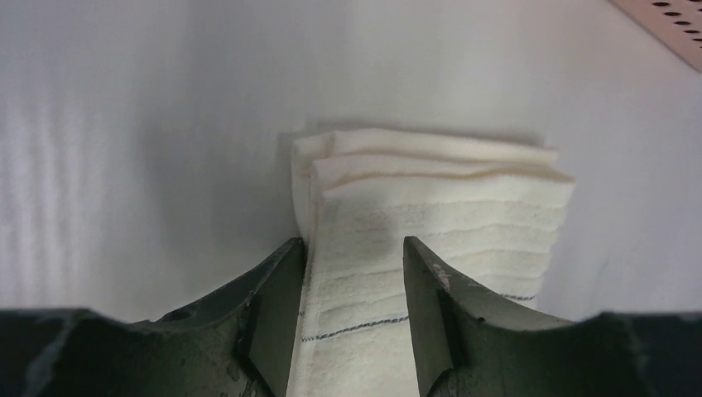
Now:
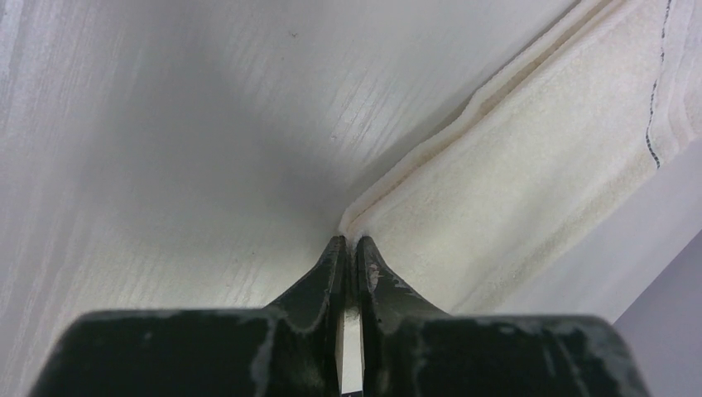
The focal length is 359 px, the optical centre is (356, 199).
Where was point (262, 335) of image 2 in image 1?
on the gripper
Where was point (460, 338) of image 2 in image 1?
on the gripper
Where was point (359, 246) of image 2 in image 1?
on the gripper
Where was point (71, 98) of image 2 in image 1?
out of view
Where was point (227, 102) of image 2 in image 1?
out of view
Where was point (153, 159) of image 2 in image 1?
out of view
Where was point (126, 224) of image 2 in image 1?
out of view
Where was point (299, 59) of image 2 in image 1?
out of view
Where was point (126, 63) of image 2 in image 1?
out of view
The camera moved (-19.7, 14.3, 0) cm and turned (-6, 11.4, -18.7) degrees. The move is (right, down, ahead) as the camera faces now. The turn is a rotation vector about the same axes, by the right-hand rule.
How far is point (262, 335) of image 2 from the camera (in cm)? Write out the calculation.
In image 1: it moves with the camera, so can't triangulate
Depth by eye ≈ 3.3 cm
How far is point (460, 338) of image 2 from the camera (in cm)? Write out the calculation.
In image 1: it moves with the camera, so can't triangulate
Depth by eye ≈ 3.2 cm
